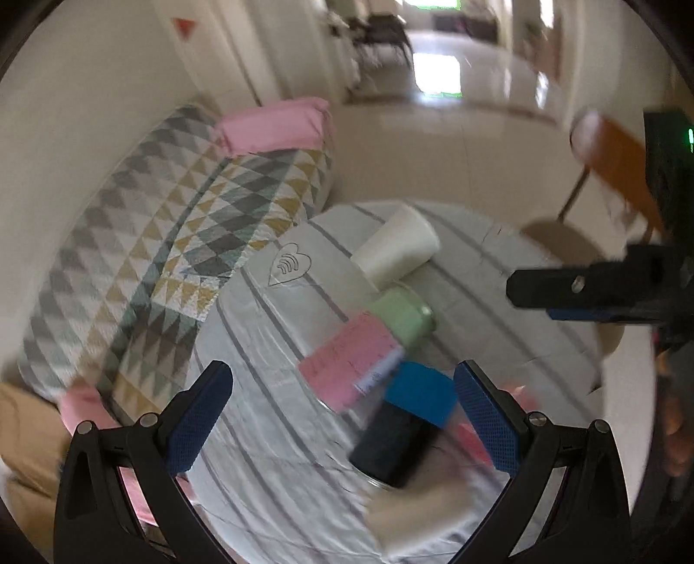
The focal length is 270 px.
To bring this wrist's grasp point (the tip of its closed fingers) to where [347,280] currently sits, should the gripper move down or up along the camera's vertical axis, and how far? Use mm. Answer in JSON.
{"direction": "up", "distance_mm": 40}

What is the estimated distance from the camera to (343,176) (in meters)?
1.522

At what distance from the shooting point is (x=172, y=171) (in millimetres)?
989

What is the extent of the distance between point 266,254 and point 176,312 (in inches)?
26.76

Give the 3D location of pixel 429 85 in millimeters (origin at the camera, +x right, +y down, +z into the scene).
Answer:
(951, -2148, 2175)

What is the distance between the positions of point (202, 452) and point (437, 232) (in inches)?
16.74

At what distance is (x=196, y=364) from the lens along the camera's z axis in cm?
32.3

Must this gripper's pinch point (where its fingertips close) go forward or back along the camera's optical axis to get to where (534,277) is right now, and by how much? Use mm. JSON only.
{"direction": "back", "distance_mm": 35}

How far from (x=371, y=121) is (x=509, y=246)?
1999mm

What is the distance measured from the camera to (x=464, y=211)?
351 millimetres

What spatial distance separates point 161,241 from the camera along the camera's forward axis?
97.1 cm

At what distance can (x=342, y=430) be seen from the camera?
25.2 centimetres

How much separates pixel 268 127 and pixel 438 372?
4.303 ft

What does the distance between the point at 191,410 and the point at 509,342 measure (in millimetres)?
298

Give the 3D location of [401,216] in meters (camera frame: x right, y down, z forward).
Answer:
(0.066, -0.076, 0.284)

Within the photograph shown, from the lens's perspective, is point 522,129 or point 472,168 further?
point 522,129

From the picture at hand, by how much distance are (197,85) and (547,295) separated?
6.376 ft

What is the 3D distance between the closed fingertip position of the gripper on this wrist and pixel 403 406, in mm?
109

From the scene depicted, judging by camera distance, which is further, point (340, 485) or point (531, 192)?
point (531, 192)

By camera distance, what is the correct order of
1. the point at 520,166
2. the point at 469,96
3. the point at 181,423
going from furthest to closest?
the point at 469,96 > the point at 520,166 > the point at 181,423

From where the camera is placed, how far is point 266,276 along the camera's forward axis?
1.205 feet

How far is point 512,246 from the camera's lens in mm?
305

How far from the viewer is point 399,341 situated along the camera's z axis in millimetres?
234

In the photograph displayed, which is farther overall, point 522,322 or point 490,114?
point 490,114

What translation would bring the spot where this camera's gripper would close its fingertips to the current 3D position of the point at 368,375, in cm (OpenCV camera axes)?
(2.4, 4.5, 9.5)

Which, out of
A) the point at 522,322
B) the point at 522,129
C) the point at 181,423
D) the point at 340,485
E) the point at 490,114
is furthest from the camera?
the point at 490,114

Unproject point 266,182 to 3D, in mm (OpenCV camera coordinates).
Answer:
(-313, -434, 1045)
